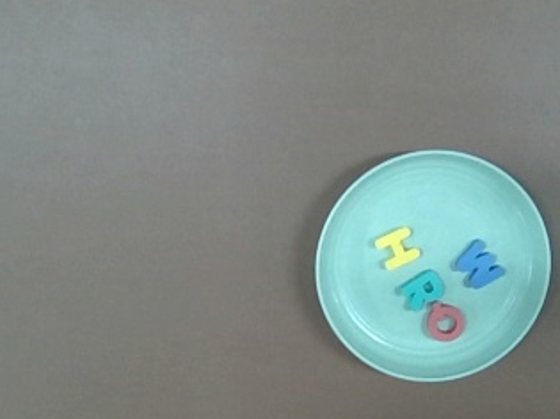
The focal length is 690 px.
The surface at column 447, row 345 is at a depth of 0.602 m.
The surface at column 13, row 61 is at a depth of 0.591 m.
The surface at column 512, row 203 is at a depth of 0.579 m.
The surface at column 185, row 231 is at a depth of 0.604 m.
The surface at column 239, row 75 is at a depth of 0.585 m.
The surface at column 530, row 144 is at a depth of 0.584 m.
